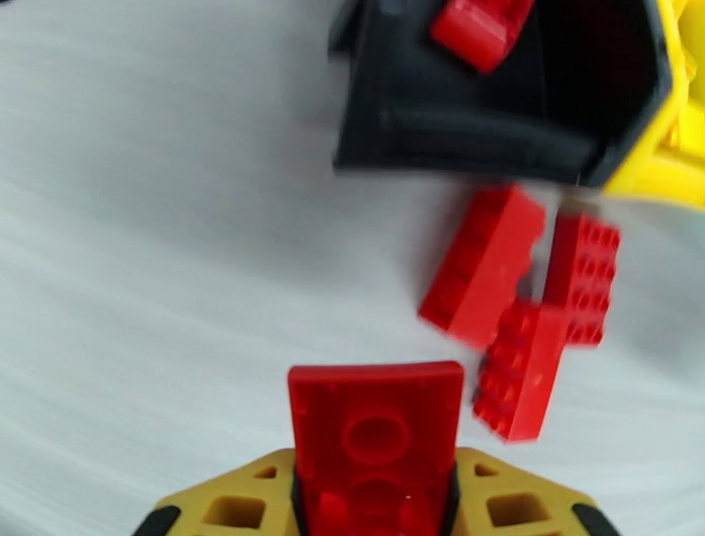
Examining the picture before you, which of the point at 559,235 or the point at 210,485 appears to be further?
the point at 559,235

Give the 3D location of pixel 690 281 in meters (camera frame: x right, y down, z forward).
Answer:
(0.253, 0.010, 0.239)

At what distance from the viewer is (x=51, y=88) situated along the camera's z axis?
13.6 centimetres

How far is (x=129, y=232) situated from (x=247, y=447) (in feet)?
0.346

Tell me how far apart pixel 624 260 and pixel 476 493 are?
0.210m

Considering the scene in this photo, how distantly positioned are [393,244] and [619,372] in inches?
6.99

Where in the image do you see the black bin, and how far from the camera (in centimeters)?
(511,124), 13.7 centimeters

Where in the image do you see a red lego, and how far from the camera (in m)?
[375, 457], 0.074 m

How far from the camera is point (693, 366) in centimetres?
25.3

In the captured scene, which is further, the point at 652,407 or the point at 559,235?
the point at 652,407

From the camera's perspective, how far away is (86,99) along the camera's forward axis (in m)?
0.142

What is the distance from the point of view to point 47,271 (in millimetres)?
145

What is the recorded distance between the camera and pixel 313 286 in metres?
0.174

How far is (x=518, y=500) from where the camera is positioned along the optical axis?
0.066 m

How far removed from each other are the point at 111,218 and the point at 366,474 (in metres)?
0.139

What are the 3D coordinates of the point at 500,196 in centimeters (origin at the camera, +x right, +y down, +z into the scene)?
(6.0, -2.9, 16.5)

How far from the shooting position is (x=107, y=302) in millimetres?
153

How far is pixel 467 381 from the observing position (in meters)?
0.197

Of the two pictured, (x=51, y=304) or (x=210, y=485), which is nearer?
(x=210, y=485)
